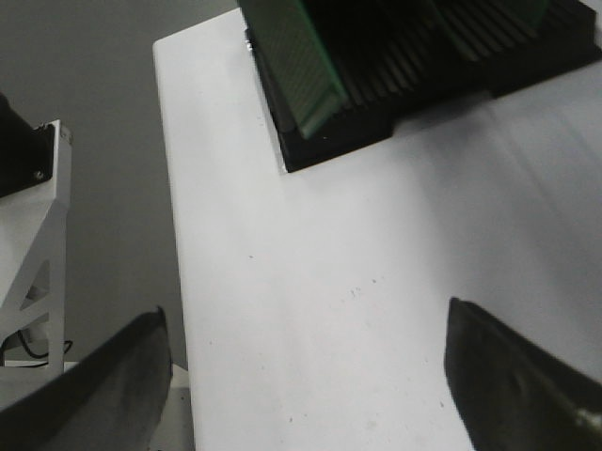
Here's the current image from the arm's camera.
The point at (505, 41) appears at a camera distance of 0.36 m.
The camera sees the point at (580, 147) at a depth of 0.33 m.
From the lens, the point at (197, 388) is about 0.31 m away.
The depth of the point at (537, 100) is 0.36 m.
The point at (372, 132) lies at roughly 0.38 m from the camera.
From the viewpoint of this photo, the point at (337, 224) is 0.35 m away.
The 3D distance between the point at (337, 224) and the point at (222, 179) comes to 0.11 m.
